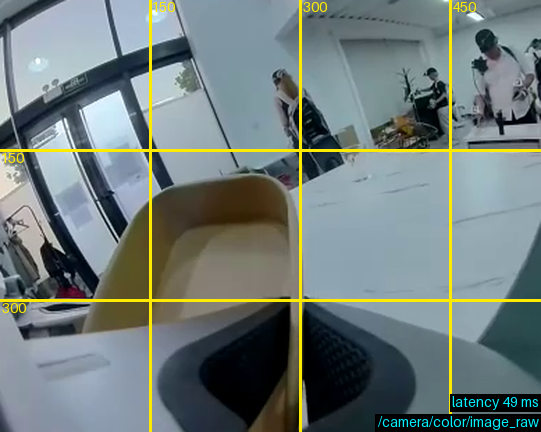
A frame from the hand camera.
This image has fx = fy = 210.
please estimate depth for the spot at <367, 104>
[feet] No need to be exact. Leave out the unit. 11
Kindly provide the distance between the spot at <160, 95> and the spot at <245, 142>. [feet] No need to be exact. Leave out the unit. 4
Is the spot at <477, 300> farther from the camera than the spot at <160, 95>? no
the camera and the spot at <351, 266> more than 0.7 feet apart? yes
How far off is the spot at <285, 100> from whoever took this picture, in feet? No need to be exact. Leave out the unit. 6
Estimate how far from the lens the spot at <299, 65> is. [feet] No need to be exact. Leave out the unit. 9
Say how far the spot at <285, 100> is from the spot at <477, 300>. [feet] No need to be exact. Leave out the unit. 7
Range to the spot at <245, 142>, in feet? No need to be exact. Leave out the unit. 9
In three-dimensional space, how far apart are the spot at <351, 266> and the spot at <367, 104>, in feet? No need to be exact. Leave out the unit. 13
